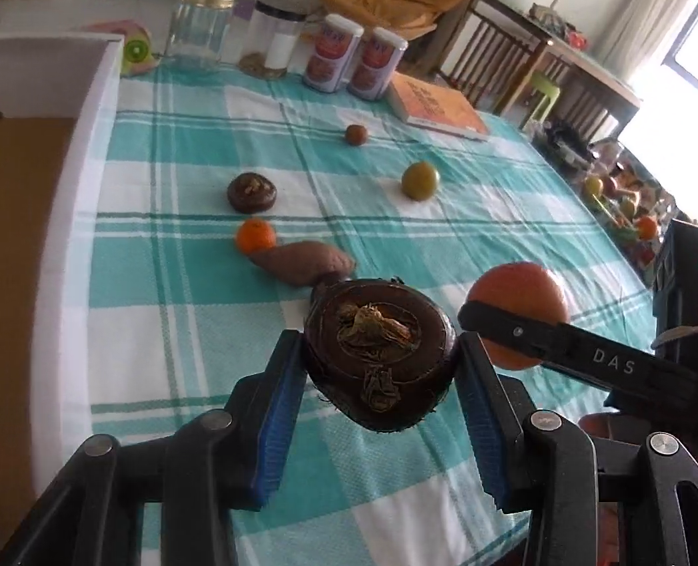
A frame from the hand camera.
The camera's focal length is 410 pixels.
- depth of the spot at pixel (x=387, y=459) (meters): 0.289
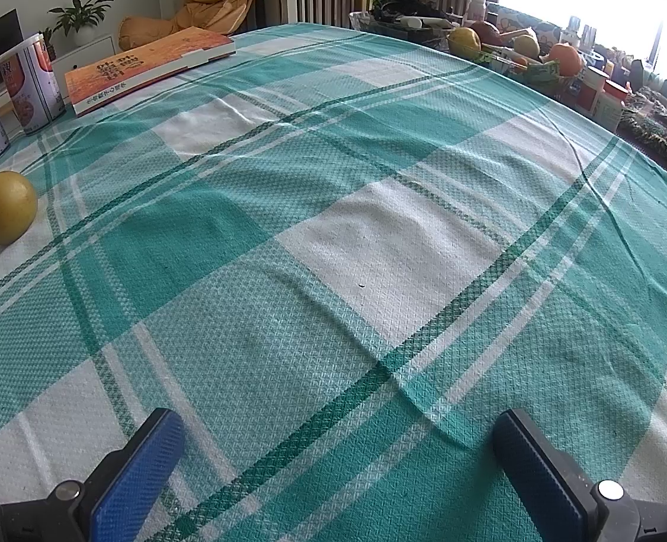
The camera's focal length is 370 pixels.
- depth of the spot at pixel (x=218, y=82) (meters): 0.313
